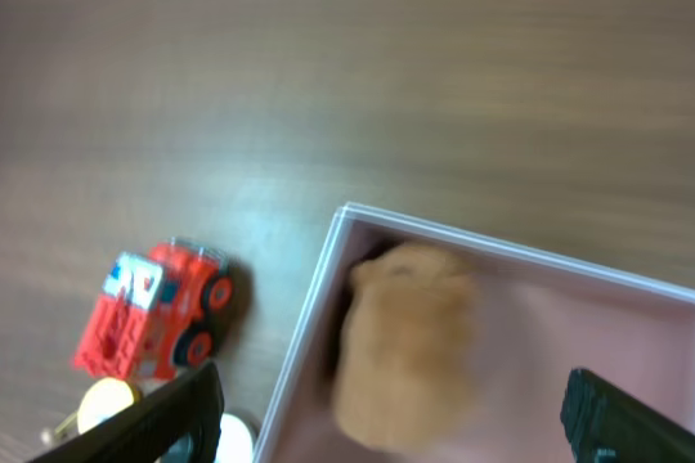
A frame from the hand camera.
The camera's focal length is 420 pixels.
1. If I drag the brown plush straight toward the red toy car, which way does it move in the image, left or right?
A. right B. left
B
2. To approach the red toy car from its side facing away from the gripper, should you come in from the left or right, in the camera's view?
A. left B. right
A
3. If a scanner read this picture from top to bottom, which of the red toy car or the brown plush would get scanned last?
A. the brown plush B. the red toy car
A
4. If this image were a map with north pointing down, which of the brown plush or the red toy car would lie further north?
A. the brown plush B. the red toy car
A
